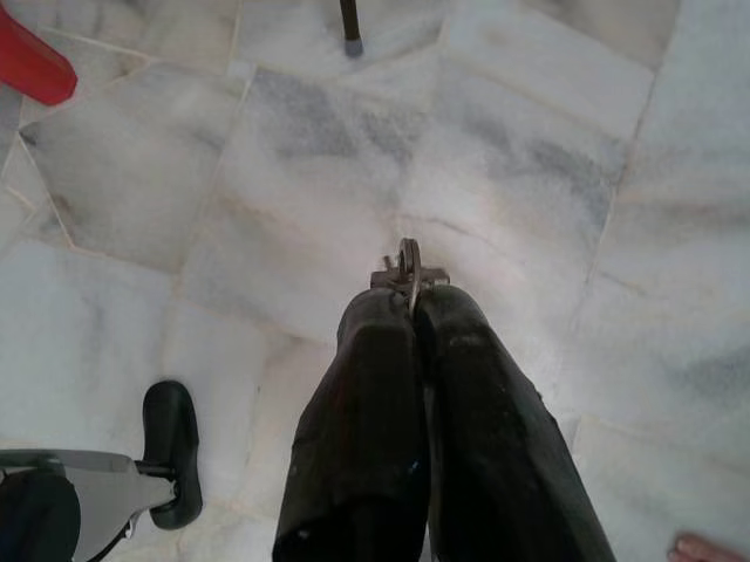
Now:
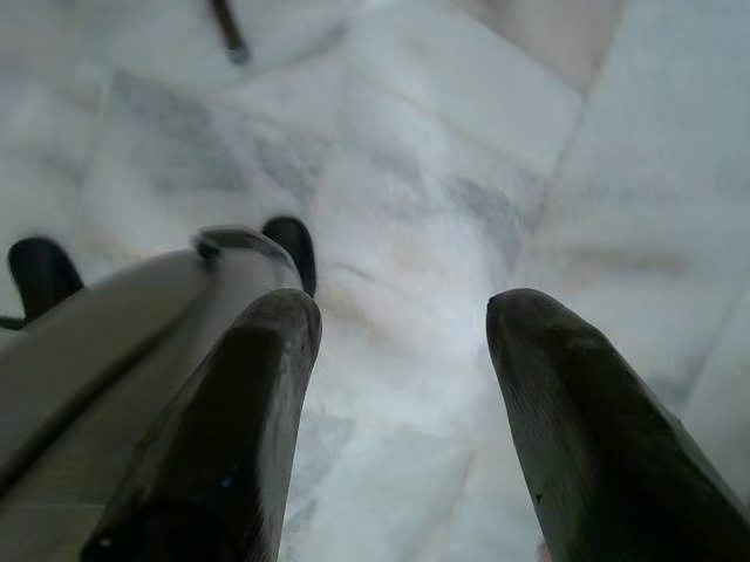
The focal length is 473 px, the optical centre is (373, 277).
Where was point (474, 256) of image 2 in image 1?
[562, 213]
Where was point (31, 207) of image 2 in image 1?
[177, 172]
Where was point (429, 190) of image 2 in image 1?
[516, 153]
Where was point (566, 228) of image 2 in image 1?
[652, 187]
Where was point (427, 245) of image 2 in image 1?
[516, 202]
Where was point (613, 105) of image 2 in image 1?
[683, 78]
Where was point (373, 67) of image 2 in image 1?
[463, 55]
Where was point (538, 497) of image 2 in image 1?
on the gripper
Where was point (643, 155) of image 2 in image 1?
[721, 119]
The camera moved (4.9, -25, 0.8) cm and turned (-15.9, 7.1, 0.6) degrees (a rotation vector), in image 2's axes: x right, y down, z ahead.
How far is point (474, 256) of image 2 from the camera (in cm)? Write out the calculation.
Match in image 1: (562, 213)
Lens distortion: small
Without the rotation = (562, 213) rotated by (15.9, -7.1, -0.6) degrees = (507, 74)
Parallax in y = 74 - 256 = -182 px
Pixels from centre = 74 - 277 = -203 px
Depth = (focal length * move down - pixels from centre * move ahead) / parallax = (473 * (-25) - (-203) * 0.8) / (-182) = (-11825 - (-162.4)) / (-182) = -11662.6 / (-182) = 64.1 cm
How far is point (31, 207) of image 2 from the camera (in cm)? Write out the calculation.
Match in image 1: (177, 172)
Lens distortion: small
Without the rotation = (177, 172) rotated by (15.9, -7.1, -0.6) degrees = (74, 11)
Parallax in y = 11 - 207 = -196 px
Pixels from centre = 11 - 277 = -266 px
Depth = (focal length * move down - pixels from centre * move ahead) / parallax = (473 * (-25) - (-266) * 0.8) / (-196) = (-11825 - (-212.8)) / (-196) = -11612.2 / (-196) = 59.2 cm
